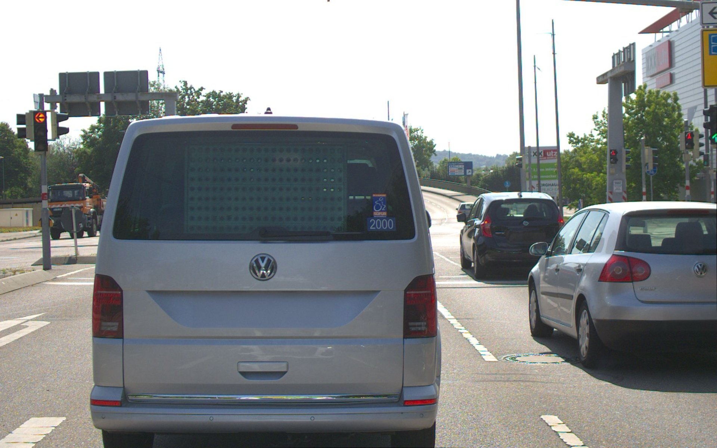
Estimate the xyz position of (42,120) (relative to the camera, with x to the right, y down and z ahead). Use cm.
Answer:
(-632, -199, 2577)

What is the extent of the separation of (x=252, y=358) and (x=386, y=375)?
66 cm

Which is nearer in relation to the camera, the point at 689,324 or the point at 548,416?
the point at 548,416

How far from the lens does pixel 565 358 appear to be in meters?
12.2

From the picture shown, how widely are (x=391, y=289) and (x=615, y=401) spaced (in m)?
3.77

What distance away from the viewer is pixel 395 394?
20.4 ft

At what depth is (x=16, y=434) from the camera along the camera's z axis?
8.21 metres

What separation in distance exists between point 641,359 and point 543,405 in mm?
1794

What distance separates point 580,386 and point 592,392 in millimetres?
330

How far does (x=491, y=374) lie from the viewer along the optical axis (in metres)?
10.9

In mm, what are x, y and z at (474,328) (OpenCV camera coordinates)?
(1356, 1251, 14721)

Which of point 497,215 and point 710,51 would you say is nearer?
point 497,215

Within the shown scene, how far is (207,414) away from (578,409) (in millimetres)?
3833

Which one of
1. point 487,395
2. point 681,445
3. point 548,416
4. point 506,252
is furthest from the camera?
point 506,252

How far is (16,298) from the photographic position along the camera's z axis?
735 inches

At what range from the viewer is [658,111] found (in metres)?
71.3

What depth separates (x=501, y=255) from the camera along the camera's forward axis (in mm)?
21874

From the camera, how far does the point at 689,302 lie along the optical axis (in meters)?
10.3

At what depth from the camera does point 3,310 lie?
16871 mm

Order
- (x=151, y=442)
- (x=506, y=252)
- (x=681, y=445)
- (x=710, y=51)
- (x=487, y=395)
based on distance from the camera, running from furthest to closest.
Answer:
(x=710, y=51), (x=506, y=252), (x=487, y=395), (x=681, y=445), (x=151, y=442)

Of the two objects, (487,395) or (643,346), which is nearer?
(487,395)

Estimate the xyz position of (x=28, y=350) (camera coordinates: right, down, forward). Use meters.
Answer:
(-3.25, 1.29, 12.68)

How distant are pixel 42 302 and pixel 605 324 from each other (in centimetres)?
1000
